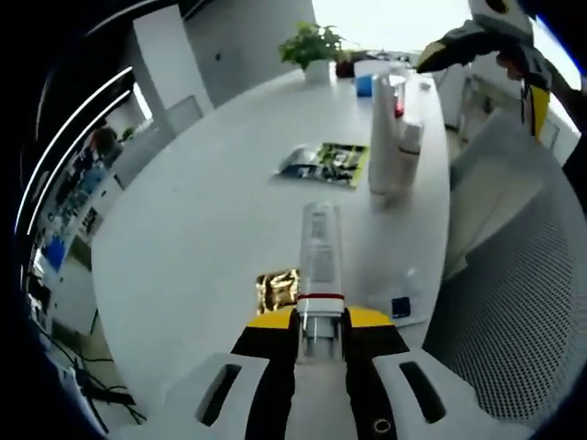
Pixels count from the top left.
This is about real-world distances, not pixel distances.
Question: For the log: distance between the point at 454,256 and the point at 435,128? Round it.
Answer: 35 cm

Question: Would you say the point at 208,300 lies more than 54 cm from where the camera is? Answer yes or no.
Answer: No

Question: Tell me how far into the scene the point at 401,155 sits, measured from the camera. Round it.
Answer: 21 cm

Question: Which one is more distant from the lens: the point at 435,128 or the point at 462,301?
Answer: The point at 435,128

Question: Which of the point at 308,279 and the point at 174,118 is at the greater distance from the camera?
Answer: The point at 174,118

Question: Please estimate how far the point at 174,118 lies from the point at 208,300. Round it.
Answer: 190 cm

